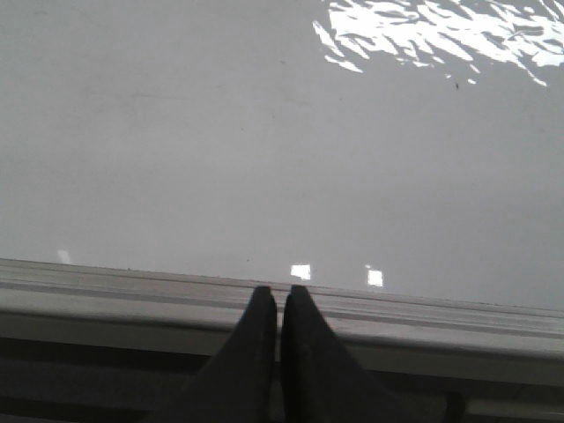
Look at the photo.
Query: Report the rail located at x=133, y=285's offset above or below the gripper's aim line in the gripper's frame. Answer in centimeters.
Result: 2.4 down
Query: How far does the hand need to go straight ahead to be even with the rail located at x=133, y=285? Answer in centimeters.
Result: 5.4
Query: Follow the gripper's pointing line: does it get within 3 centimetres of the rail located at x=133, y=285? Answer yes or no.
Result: no
